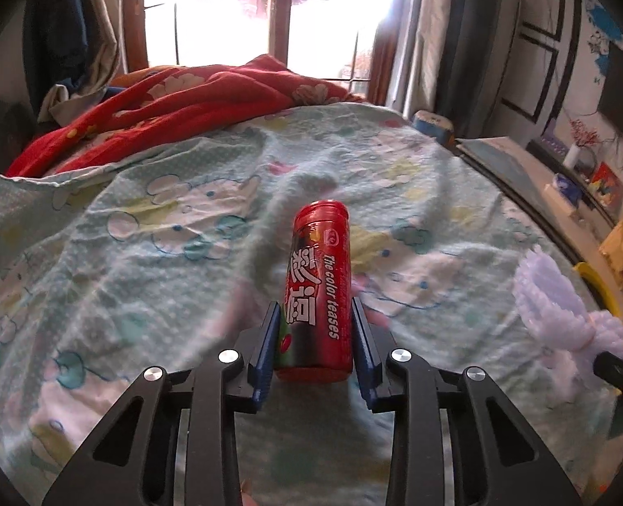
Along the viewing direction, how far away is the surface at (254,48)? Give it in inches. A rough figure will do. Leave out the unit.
42
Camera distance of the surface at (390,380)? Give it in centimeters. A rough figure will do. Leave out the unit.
7
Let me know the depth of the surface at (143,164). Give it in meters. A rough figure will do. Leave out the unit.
0.20
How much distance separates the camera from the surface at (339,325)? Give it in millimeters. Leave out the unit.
96
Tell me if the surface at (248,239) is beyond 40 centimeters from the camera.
no
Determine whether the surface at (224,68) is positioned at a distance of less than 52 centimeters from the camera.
yes
